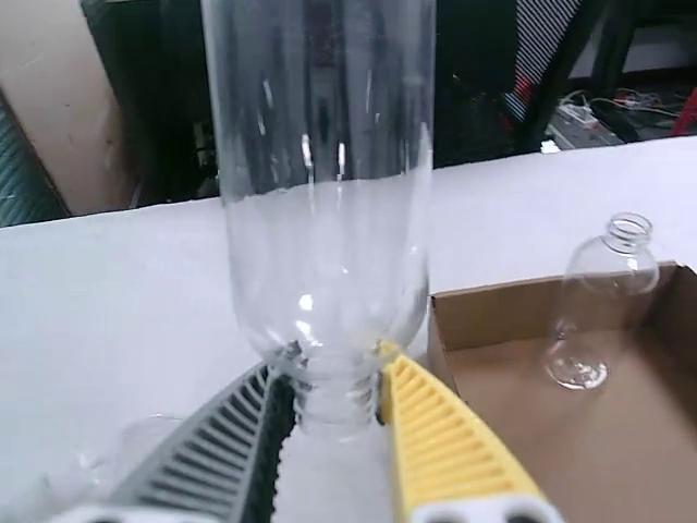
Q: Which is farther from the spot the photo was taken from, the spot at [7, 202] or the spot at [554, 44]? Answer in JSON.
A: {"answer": "spot at [7, 202]"}
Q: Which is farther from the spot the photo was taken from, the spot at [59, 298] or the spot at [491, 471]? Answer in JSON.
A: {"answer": "spot at [59, 298]"}
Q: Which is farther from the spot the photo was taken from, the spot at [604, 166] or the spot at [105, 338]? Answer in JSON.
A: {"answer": "spot at [604, 166]"}
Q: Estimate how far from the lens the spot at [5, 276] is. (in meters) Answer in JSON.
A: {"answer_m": 0.45}
